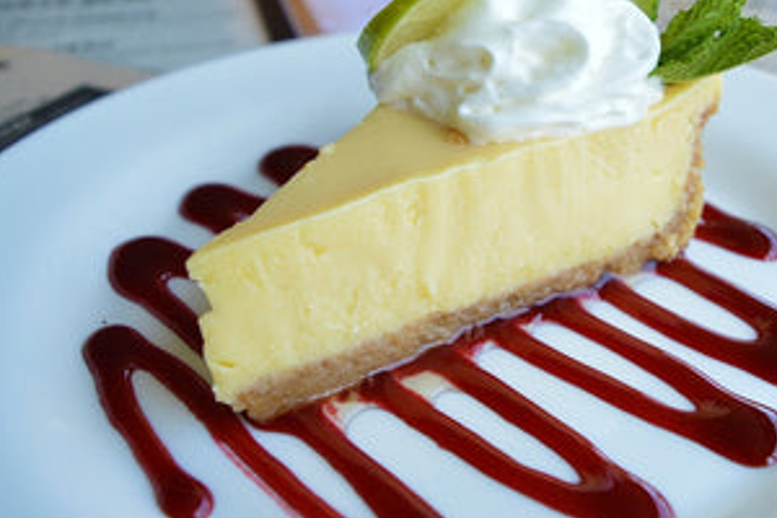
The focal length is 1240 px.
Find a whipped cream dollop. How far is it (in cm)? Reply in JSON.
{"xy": [532, 60], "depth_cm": 23.9}
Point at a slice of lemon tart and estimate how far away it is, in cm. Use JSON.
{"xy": [475, 167], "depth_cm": 23.6}
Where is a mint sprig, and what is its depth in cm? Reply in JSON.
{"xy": [703, 19], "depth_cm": 24.9}
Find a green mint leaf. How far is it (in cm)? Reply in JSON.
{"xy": [723, 50], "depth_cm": 24.6}
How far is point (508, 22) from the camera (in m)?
0.240
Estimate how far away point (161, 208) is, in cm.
26.8
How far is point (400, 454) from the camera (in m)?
0.218
